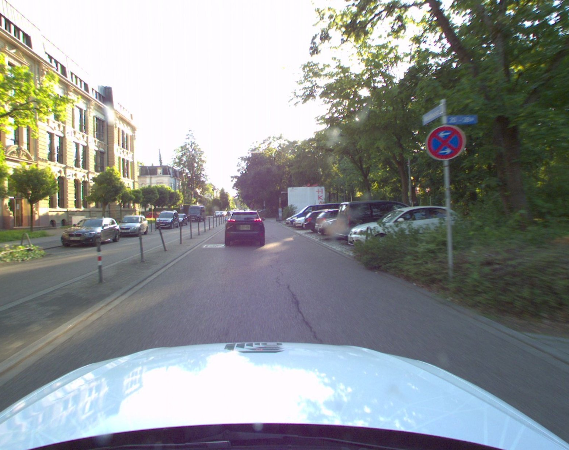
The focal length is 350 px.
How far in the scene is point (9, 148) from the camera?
27.4 m

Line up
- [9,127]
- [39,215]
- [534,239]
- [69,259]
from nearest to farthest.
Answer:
[534,239], [69,259], [9,127], [39,215]

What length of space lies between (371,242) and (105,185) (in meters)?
32.1

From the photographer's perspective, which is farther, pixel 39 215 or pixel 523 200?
pixel 39 215

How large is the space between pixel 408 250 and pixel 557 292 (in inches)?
132

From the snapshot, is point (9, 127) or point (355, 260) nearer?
point (355, 260)

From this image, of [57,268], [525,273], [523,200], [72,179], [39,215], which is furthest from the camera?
[72,179]

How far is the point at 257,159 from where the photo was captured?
68309 mm

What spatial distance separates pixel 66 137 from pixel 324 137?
30424 mm

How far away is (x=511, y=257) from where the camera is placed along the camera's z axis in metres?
5.95

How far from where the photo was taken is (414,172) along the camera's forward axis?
3830 cm

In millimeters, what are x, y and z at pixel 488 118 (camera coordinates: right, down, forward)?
(4569, -2402, 8489)

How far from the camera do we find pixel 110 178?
1349 inches

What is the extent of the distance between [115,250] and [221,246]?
4813mm

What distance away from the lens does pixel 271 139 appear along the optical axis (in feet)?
259

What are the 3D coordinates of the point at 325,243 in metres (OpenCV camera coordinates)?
(1.70, 0.78, 15.92)

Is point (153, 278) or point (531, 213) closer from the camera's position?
point (153, 278)

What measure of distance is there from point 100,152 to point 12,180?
27.7 m

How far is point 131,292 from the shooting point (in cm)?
663

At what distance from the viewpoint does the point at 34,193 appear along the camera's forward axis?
22.9 m

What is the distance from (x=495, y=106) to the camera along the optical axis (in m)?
8.40

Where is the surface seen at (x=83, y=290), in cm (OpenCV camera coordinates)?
(-402, 127, 672)

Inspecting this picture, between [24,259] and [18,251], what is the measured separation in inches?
13.7
